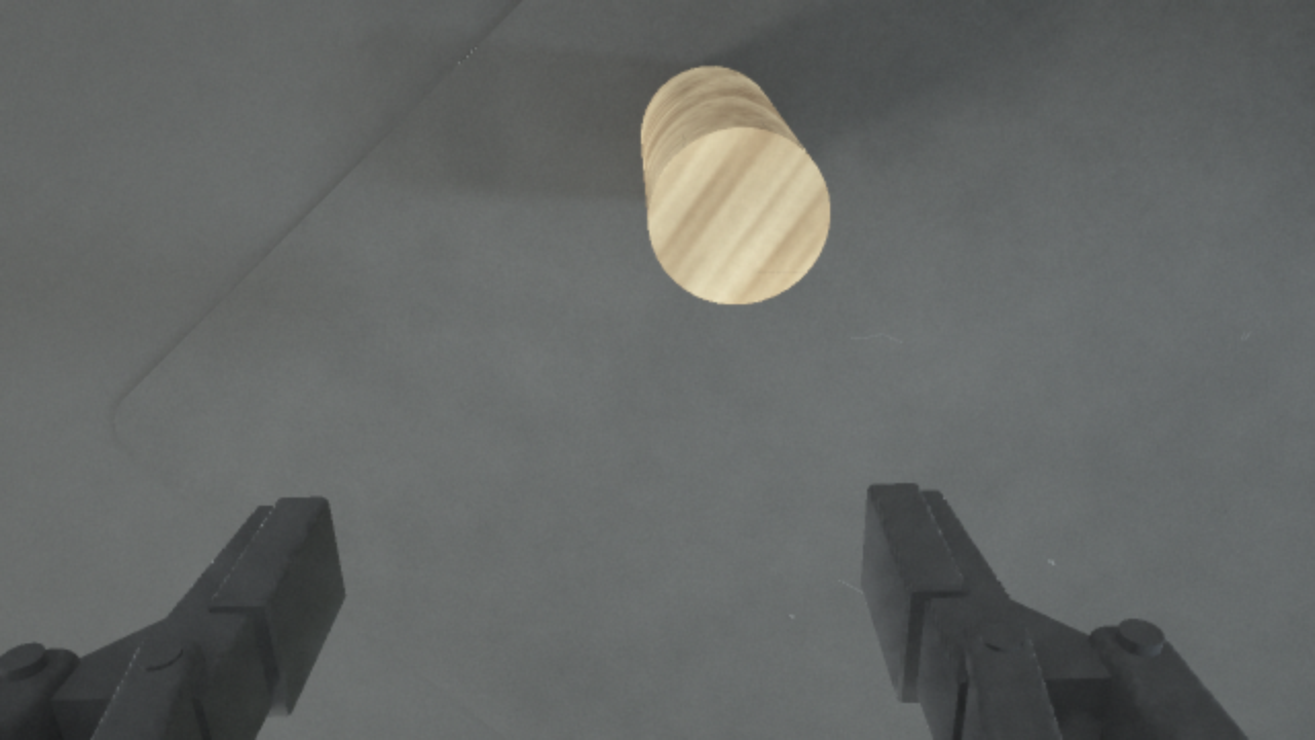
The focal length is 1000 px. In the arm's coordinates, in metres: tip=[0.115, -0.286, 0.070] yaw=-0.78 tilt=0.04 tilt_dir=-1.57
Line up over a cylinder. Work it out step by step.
Cylinder: at (730, 190)
Spot straight below the gripper: (608, 290)
Offset right in the image ~ 0.023 m
Offset up in the image ~ 0.041 m
Image right, in the arm's axes = (cos(yaw), sin(yaw)) = (cos(-0.78), sin(-0.78)) = (0.711, -0.703)
Image up, in the arm's axes = (-sin(yaw), cos(yaw)) = (0.703, 0.711)
Move = offset right * image right + offset up * image up = 0.023 * (0.711, -0.703) + 0.041 * (0.703, 0.711) = (0.045, 0.013) m
New position = tip + move = (0.115, -0.286) + (0.045, 0.013) = (0.160, -0.273) m
Length of the move = sqrt(0.045**2 + 0.013**2) = 0.047 m
Lined up to begin with (within 0.02 m)? 0.047 >= 0.02, so no
